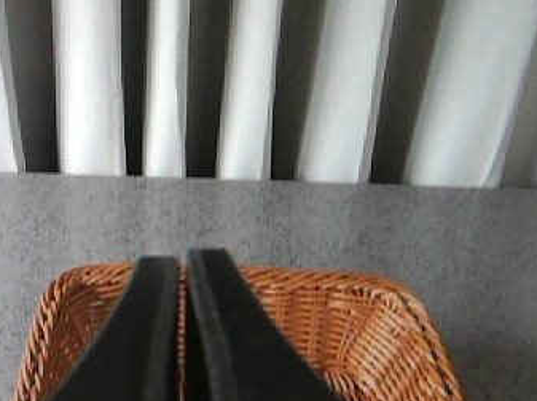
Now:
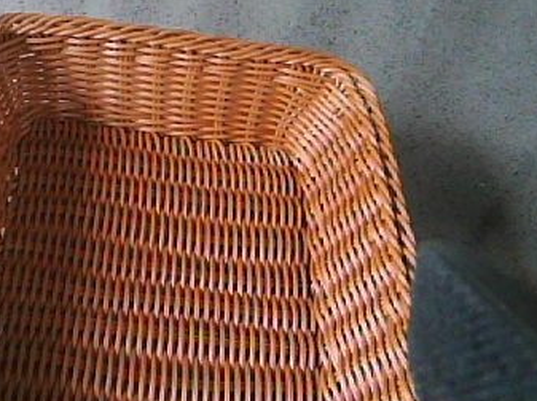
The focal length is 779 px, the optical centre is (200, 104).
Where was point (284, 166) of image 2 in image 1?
[350, 390]
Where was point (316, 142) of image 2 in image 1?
[377, 363]
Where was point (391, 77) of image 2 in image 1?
[445, 288]
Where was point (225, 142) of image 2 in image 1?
hidden
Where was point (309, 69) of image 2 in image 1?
[360, 292]
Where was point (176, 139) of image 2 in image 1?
hidden
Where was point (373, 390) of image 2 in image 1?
out of view
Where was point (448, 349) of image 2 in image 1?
out of view
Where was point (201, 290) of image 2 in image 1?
out of view
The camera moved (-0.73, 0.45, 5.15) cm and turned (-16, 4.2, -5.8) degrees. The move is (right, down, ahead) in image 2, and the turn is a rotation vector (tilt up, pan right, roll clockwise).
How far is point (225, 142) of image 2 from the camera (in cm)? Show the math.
Same point in image 1: hidden, so can't triangulate
Depth ≈ 49.2 cm
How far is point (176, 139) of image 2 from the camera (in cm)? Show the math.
Same point in image 1: hidden, so can't triangulate
Depth ≈ 48.4 cm
